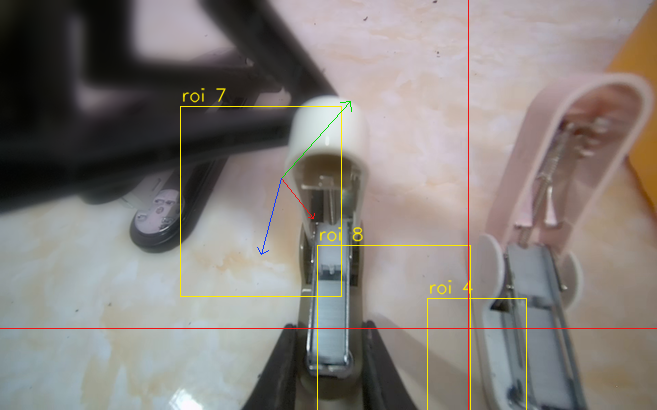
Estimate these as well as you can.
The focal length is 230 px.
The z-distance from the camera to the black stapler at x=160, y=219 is 5.3 inches.
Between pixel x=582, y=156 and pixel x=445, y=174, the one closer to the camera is pixel x=582, y=156.
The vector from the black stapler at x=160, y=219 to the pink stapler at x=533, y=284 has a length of 7.1 inches.
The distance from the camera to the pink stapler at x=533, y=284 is 3.3 inches.
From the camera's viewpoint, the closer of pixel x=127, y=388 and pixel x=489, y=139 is pixel x=127, y=388.
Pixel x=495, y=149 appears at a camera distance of 5.7 inches.
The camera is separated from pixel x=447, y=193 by 5.2 inches.
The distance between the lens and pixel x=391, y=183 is 5.5 inches.
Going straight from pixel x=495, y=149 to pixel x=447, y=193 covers 1.9 inches.
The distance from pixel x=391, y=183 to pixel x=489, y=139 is 2.8 inches.
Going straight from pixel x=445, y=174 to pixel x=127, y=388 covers 7.3 inches.
